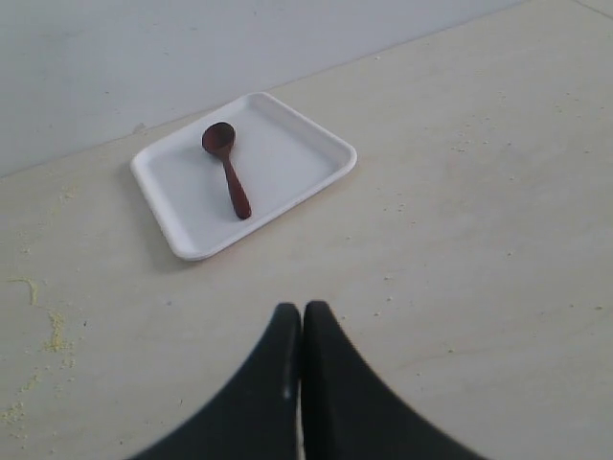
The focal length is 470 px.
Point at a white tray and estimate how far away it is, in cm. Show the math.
Position in the image: (285, 157)
Edges: (154, 215), (317, 124)
Apparent span = √((317 − 154)² + (215 − 124)²) = 187 px
Real span ≈ 20.0 cm
Depth = focal length × real span ÷ apparent span = 470 × 20.0 ÷ 187 = 50.3 cm
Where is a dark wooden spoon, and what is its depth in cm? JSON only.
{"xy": [220, 134], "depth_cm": 56.5}
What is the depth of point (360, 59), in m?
0.653
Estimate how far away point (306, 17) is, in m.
0.611
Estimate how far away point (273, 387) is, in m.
0.078
